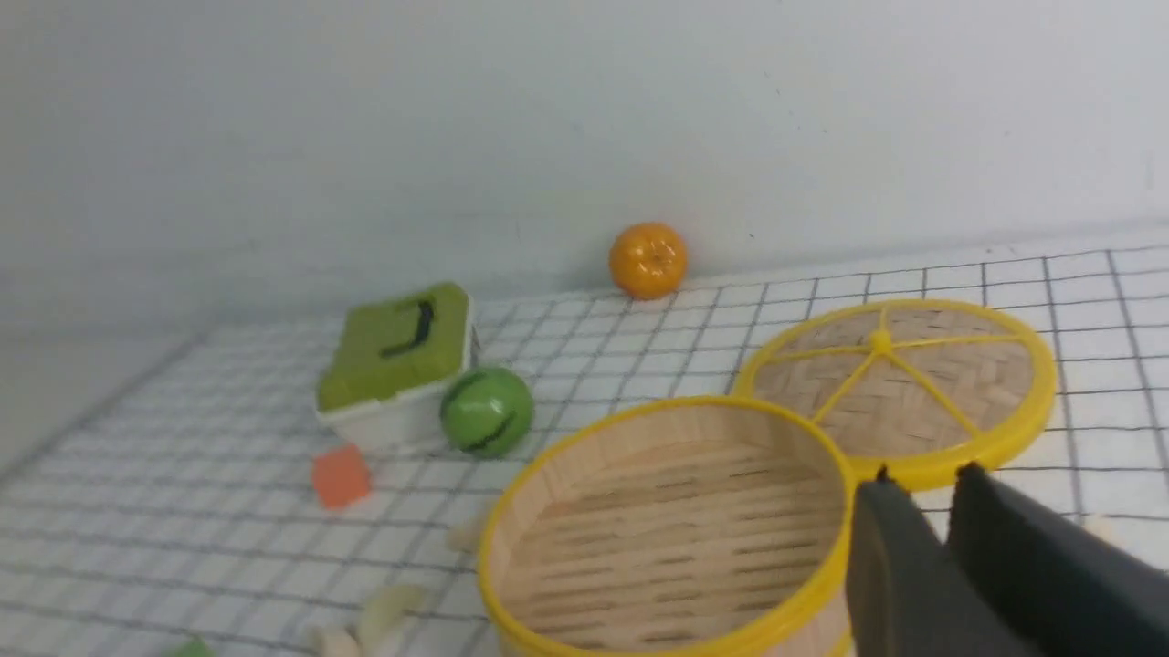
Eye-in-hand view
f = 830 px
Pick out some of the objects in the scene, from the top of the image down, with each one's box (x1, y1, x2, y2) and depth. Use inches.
- orange ball: [609, 223, 688, 300]; 32.7 in
- green block: [317, 282, 471, 412]; 29.1 in
- green and white box: [317, 282, 479, 453]; 28.0 in
- round wooden lid: [734, 299, 1057, 490]; 22.3 in
- beige piece: [753, 308, 1035, 458]; 22.3 in
- green ball: [440, 367, 534, 457]; 25.8 in
- round wooden bowl: [479, 397, 854, 657]; 20.3 in
- orange block: [312, 444, 371, 509]; 26.6 in
- beige piece: [446, 508, 490, 554]; 23.9 in
- beige piece: [1083, 515, 1115, 545]; 18.4 in
- beige piece: [356, 584, 428, 656]; 22.2 in

